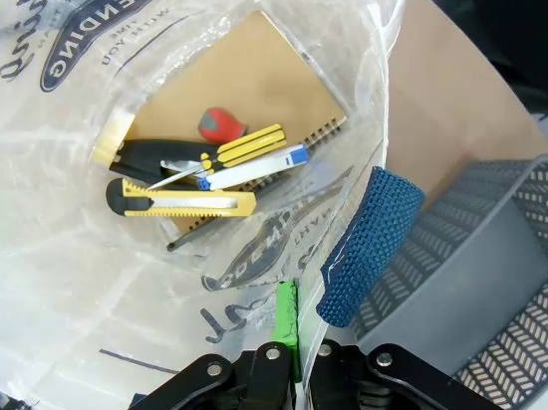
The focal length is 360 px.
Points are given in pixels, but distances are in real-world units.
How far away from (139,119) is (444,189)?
0.322 metres

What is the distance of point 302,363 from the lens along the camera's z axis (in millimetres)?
96

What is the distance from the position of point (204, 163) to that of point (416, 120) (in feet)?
0.733

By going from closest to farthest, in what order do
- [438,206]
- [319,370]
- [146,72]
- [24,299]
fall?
[319,370], [24,299], [146,72], [438,206]

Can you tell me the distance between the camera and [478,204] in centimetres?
27.8

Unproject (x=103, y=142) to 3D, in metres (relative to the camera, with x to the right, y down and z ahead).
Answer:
(-0.156, -0.058, 0.302)

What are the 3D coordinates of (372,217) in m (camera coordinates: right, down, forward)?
(0.026, 0.003, 0.093)

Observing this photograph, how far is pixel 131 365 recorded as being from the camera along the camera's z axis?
0.139m

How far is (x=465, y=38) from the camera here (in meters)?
0.338

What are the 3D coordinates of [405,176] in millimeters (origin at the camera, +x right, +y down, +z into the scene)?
(139, -31, 366)

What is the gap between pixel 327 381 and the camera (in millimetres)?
85

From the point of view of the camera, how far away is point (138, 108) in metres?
0.307

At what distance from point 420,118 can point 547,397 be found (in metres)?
0.501

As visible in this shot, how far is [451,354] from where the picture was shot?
401mm

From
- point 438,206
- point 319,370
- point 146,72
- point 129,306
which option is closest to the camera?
point 319,370

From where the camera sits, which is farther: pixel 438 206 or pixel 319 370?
pixel 438 206

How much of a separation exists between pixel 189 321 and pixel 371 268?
0.126m

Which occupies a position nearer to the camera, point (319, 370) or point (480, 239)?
point (319, 370)

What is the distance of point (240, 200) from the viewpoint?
30.4 cm

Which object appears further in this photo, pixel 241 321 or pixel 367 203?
pixel 241 321

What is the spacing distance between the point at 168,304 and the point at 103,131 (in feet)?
0.607

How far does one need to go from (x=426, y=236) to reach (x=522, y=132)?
0.193m

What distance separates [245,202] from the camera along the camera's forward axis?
30.4 cm
